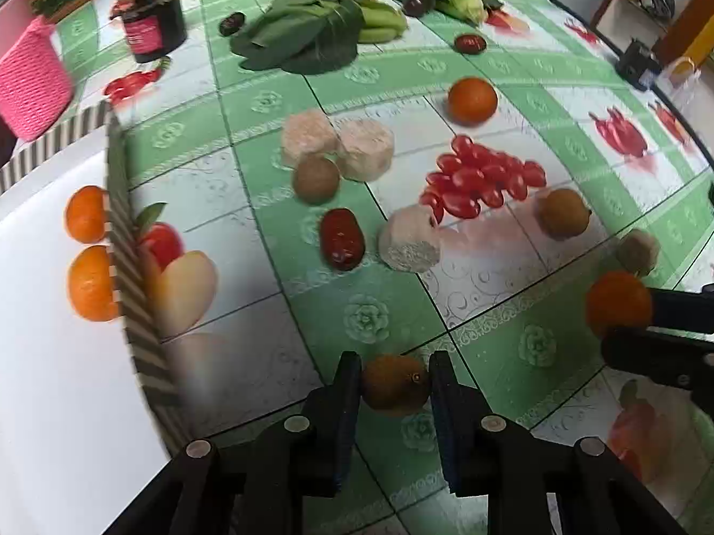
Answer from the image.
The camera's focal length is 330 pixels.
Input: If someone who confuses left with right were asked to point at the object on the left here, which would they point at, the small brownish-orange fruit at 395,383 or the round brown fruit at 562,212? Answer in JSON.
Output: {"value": "the round brown fruit"}
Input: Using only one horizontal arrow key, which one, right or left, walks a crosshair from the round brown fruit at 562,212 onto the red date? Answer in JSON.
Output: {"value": "left"}
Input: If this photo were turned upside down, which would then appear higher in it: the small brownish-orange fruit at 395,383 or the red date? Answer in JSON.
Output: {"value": "the small brownish-orange fruit"}
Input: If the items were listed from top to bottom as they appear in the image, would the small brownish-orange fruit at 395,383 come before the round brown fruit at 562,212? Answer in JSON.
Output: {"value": "no"}
